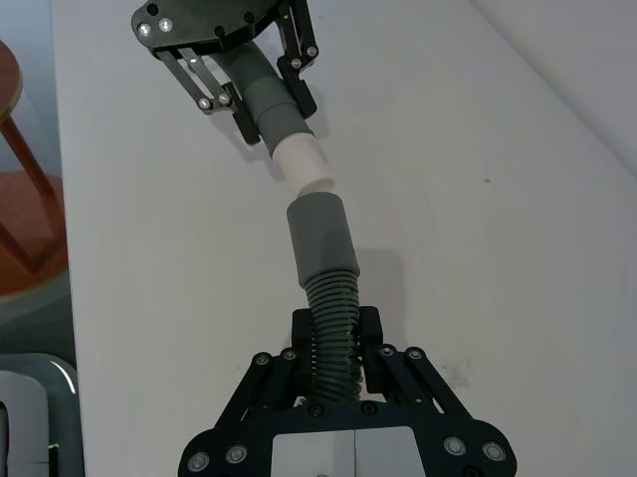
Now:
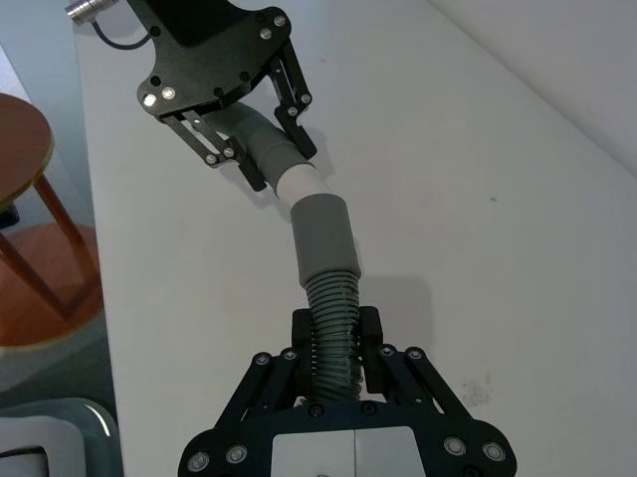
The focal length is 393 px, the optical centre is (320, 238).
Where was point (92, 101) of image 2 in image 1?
[63, 36]
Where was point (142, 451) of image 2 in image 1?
[104, 421]
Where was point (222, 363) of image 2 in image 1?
[195, 332]
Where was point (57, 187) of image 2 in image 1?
[26, 133]
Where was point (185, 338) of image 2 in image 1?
[157, 303]
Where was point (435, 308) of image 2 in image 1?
[420, 288]
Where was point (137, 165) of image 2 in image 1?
[113, 112]
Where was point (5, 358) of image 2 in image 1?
out of view
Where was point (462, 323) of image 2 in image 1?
[446, 305]
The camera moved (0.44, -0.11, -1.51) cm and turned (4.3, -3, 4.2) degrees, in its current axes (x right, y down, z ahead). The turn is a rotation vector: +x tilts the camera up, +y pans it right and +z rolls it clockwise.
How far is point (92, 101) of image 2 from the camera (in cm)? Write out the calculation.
Match in image 1: (63, 36)
Lens distortion: small
Without the rotation = (63, 36) rotated by (-4.3, 3, -4.2) degrees = (87, 95)
Parallax in y = 95 - 101 = -6 px, too small to triangulate
Depth by eye ≈ 35.7 cm
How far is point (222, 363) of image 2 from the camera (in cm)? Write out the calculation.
Match in image 1: (195, 332)
Lens distortion: small
Without the rotation = (195, 332) rotated by (-4.3, 3, -4.2) degrees = (223, 370)
Parallax in y = 370 - 363 = 7 px, too small to triangulate
Depth by eye ≈ 22.5 cm
